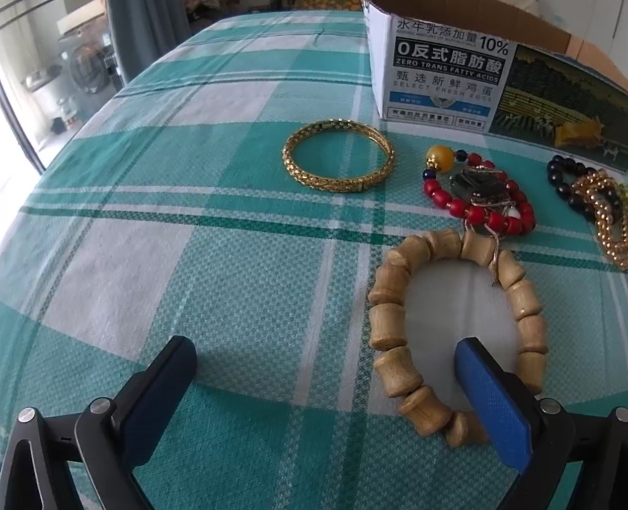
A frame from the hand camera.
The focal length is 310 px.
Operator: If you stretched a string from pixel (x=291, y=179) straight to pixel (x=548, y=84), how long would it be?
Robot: roughly 7.8 in
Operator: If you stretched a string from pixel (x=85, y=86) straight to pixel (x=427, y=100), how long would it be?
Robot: roughly 100.5 in
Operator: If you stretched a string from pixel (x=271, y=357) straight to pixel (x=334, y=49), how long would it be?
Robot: roughly 13.4 in
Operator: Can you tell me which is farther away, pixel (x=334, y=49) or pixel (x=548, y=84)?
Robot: pixel (x=334, y=49)
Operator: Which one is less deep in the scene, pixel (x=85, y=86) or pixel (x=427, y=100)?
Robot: pixel (x=427, y=100)
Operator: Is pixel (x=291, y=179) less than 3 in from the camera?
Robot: no
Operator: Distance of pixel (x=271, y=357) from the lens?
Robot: roughly 4.4 in
